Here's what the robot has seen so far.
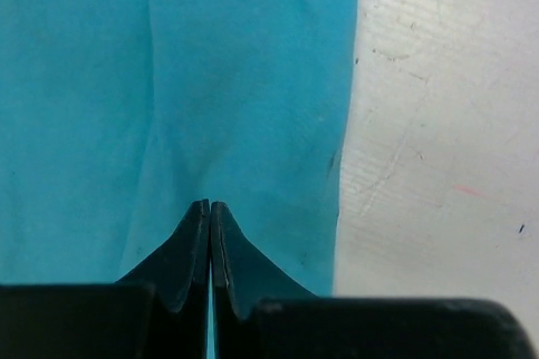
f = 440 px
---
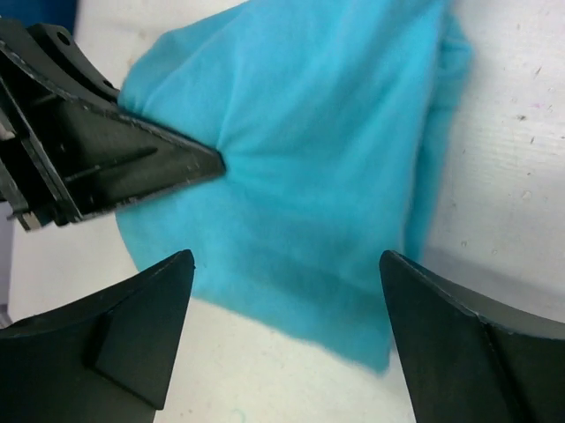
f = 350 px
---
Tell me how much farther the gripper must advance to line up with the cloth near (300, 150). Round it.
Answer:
6 centimeters
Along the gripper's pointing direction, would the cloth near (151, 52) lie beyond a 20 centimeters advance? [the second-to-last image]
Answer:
no
